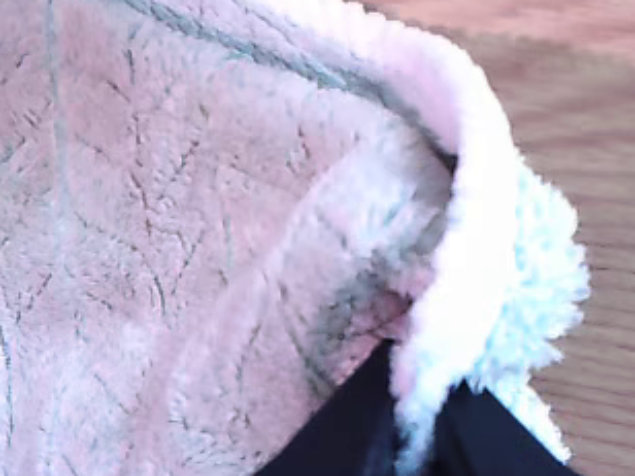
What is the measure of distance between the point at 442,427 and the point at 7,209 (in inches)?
5.87

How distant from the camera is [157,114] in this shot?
20.8 cm

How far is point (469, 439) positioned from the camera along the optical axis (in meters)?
0.100

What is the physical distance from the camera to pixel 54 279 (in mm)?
217

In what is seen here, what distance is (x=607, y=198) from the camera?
175 mm

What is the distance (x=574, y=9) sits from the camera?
0.179 meters

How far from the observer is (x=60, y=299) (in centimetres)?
21.5

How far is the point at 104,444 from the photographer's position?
0.206 m

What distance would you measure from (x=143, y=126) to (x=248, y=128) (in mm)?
29

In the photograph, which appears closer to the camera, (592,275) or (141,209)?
(592,275)

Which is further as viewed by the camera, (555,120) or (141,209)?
(141,209)

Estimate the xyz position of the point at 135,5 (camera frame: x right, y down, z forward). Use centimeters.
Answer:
(-4.3, -5.5, 22.2)

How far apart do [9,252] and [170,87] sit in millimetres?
55

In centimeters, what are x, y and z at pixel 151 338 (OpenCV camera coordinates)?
(-3.5, 2.1, 20.3)

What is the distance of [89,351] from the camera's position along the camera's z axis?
210mm

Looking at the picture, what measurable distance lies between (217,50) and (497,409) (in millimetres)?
122

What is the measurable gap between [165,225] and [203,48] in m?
0.039

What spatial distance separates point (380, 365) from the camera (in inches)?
4.76

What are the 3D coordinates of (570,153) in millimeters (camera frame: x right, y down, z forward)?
(49, -16, 178)

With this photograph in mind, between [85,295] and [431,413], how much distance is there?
12.2 centimetres
